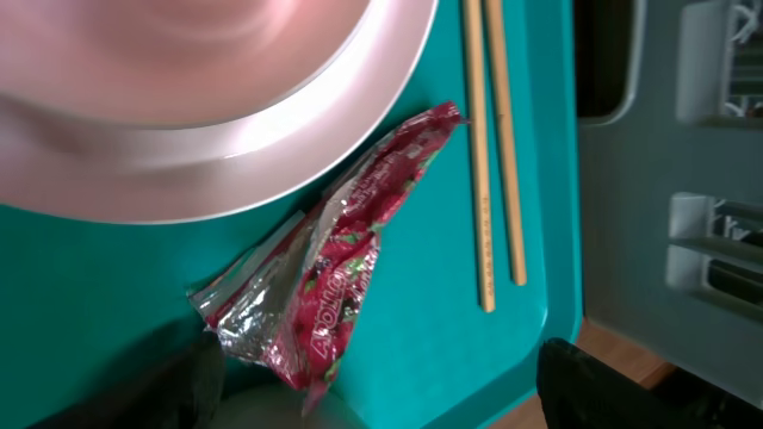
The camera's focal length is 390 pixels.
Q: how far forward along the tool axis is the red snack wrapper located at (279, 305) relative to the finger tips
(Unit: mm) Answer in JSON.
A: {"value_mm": 37}
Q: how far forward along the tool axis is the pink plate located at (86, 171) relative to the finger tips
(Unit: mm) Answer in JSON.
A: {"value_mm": 39}
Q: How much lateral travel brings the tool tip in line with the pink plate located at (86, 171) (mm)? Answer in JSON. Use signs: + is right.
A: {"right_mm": -88}
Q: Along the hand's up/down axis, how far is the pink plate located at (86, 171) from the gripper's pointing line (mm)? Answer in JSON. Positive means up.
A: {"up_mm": 33}
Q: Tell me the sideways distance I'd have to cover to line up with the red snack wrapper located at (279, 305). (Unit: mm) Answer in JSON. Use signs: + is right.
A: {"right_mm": -35}
